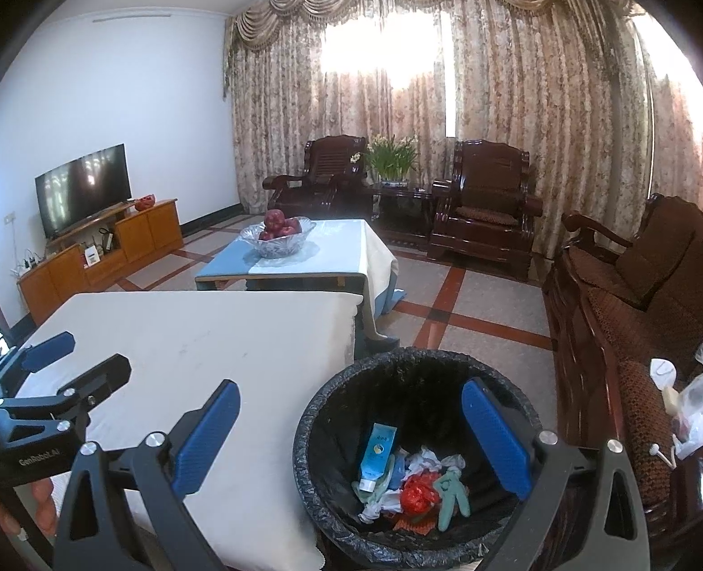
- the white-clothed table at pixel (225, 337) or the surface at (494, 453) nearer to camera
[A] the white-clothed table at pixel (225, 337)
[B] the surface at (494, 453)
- [B]
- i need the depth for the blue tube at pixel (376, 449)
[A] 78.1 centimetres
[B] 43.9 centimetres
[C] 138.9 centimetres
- [B]
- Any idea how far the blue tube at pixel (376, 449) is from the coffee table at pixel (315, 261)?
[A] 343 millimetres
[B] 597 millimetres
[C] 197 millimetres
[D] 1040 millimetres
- [B]
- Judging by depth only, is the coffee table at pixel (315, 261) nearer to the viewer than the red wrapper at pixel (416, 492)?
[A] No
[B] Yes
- [A]
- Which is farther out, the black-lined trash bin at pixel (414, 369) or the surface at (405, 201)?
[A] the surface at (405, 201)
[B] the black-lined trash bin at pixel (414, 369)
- [A]
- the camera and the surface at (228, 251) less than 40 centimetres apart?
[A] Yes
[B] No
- [B]
